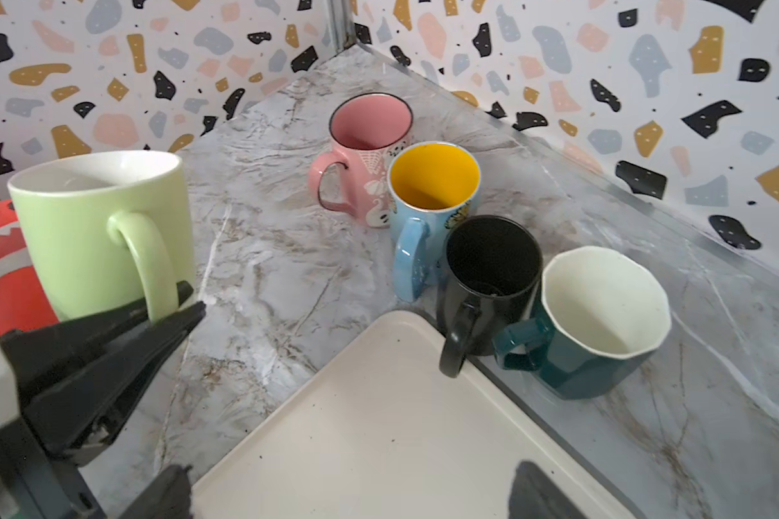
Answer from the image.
### Should a person facing the camera turn right to look at the green mug at (101, 206)?
Yes.

### If the photo is flipped horizontally, on which side of the green mug at (101, 206) would the black mug at (490, 263) appear: right or left?
Left.

